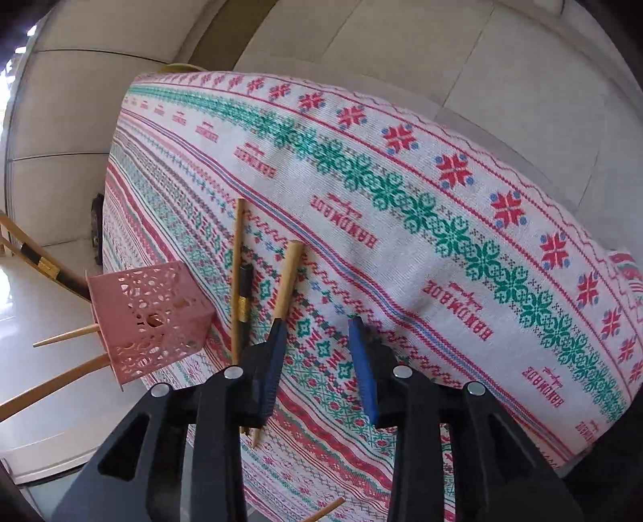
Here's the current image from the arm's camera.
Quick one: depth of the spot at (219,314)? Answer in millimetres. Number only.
184
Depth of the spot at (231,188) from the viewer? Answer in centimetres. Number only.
15.4
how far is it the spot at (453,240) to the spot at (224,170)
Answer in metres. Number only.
0.149
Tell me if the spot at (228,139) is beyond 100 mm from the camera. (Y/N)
Y
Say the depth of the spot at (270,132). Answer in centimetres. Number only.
13.1
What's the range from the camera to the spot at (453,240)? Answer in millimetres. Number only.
92
